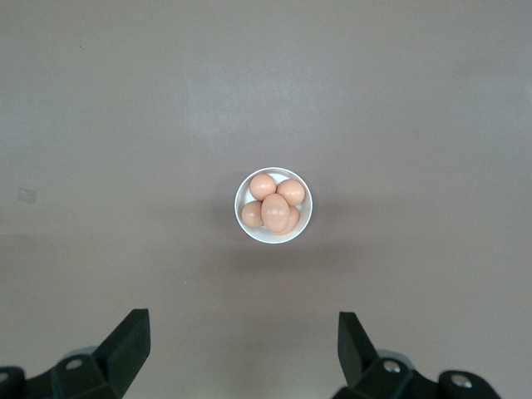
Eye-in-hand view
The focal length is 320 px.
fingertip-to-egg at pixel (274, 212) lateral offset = 0.024 meters to the right
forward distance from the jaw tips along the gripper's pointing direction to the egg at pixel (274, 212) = 0.316 meters
